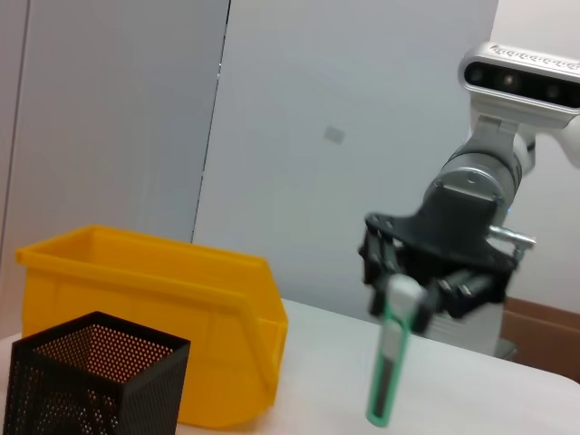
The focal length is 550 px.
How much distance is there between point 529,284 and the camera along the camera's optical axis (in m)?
2.758

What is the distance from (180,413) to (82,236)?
198 millimetres

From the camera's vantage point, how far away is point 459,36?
0.843 m

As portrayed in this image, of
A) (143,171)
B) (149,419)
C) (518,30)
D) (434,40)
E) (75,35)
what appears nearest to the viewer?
(149,419)

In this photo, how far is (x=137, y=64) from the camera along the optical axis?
2.216 ft

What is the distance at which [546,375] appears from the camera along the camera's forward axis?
0.737 metres

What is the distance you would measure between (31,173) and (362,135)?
0.508 m

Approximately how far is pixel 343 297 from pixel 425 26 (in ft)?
1.459

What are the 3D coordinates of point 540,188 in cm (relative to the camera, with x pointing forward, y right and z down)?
(268.2, 123.4, -15.2)

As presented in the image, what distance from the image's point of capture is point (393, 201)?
88.7 centimetres

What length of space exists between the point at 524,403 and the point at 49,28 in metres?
0.640

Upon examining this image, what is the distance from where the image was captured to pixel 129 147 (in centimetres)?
69.5

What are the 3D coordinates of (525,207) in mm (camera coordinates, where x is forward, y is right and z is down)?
(2712, 1173, -61)

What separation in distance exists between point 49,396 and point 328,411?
11.91 inches

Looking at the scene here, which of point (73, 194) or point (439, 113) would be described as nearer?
point (73, 194)

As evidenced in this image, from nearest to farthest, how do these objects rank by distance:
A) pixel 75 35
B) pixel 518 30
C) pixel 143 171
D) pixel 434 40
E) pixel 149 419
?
1. pixel 149 419
2. pixel 75 35
3. pixel 143 171
4. pixel 434 40
5. pixel 518 30

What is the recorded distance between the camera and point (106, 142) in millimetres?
648

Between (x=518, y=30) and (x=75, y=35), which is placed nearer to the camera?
(x=75, y=35)

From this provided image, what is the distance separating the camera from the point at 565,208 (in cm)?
267.6

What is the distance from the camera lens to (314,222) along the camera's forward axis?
907mm

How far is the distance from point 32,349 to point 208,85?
62.6cm

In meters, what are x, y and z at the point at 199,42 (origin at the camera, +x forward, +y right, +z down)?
(0.813, -0.123, -0.260)

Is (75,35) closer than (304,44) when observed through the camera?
Yes
